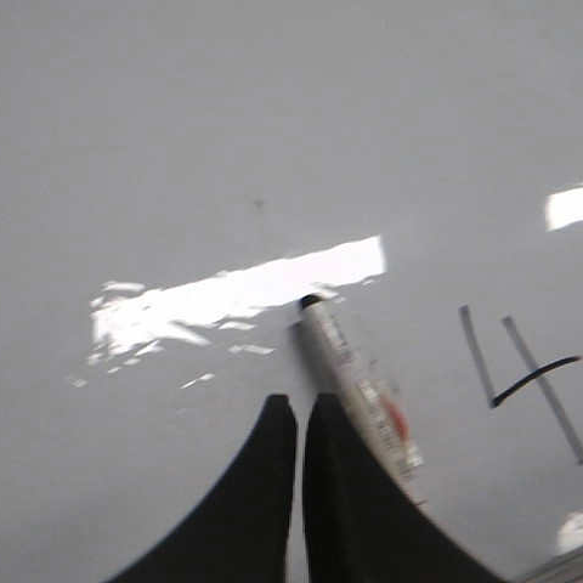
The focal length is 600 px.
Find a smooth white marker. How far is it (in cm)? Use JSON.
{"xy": [366, 395], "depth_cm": 28.9}
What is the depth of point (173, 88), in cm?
35.7
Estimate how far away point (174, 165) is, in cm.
32.9
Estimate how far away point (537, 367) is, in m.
0.319
